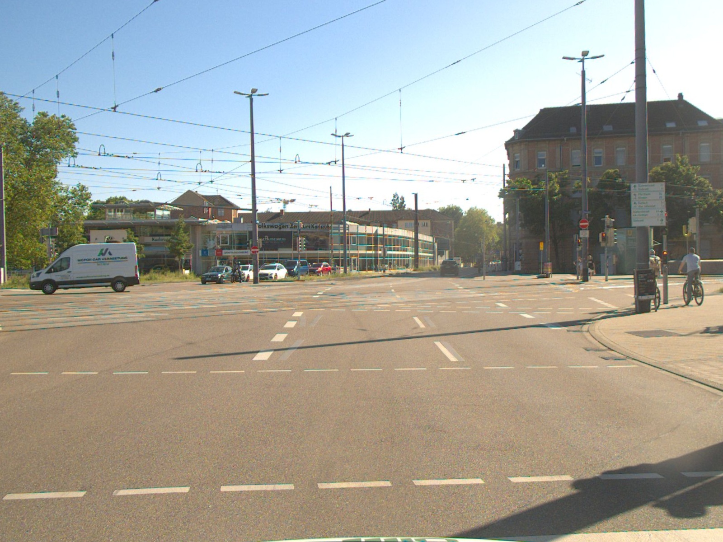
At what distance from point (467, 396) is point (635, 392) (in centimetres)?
218

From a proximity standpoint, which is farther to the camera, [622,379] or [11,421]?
[622,379]

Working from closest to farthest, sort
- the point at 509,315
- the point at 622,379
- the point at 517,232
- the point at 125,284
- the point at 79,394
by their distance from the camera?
the point at 79,394 → the point at 622,379 → the point at 509,315 → the point at 125,284 → the point at 517,232

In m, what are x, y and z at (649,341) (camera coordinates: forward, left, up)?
(14.64, -5.78, -1.34)

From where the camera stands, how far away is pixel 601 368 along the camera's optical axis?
439 inches

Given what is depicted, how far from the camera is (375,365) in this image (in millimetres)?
11567

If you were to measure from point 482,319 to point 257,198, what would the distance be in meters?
37.4

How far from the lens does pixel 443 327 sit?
17900 mm

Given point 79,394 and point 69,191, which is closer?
point 79,394

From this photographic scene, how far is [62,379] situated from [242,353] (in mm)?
3631

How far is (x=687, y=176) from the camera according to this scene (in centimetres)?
7742

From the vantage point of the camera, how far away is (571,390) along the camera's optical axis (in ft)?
30.5

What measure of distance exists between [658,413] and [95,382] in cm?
694

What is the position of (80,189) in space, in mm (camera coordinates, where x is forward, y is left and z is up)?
(78150, 30134, 8370)

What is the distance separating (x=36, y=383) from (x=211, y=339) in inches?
230

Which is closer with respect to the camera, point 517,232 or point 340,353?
point 340,353

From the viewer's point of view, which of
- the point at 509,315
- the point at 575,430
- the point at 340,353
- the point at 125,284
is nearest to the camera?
the point at 575,430

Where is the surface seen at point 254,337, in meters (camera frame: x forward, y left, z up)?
(15.71, 2.31, -1.37)

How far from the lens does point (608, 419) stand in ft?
24.6

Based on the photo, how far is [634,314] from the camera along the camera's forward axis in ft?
68.6

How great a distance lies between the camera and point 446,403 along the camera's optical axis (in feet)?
27.5

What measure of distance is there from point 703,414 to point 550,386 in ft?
6.93

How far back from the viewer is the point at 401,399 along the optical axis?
8571 mm
